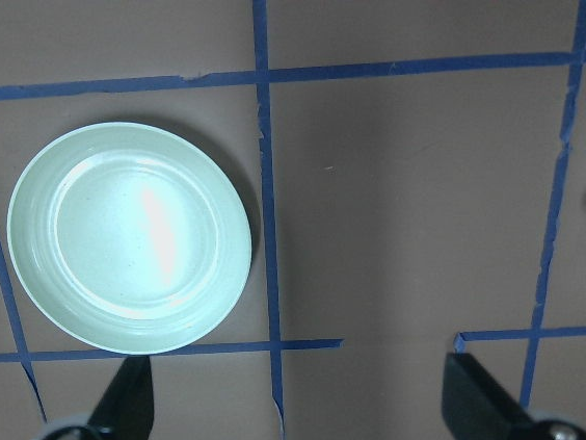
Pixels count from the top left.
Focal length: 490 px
fingertips to the plate at (130, 234) under 200 mm?
[A] Yes [B] No
[B]
